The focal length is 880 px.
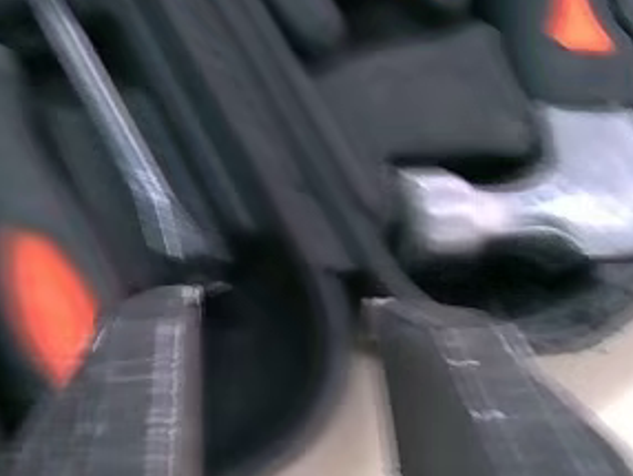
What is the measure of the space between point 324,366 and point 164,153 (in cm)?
5.5

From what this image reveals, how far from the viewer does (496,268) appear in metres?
0.189

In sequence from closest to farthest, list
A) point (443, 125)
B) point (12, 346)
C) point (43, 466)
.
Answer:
point (43, 466)
point (12, 346)
point (443, 125)

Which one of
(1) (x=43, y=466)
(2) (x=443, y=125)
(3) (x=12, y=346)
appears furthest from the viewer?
(2) (x=443, y=125)

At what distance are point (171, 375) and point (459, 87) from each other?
0.138 metres

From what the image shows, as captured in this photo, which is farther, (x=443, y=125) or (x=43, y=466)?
(x=443, y=125)

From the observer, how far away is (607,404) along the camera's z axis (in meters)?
0.197

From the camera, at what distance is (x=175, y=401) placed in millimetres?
74

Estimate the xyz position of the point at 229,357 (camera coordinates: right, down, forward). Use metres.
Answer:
(-0.016, 0.022, 0.157)

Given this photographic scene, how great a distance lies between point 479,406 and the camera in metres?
0.078

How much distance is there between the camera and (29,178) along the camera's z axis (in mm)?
158

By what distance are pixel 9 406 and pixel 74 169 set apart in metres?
0.050

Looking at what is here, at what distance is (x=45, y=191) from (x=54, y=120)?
0.067ft

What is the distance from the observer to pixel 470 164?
0.638ft

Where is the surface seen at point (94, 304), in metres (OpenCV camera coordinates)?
(-0.039, 0.012, 0.150)

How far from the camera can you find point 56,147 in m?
0.167

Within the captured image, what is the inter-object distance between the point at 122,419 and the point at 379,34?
0.152m

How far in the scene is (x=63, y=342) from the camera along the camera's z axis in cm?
14.3

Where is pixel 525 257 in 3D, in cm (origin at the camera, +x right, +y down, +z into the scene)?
(4.3, 0.4, 18.8)

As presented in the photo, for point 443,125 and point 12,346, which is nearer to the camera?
point 12,346

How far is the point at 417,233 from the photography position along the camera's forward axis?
0.594ft

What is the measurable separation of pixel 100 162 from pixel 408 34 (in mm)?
80
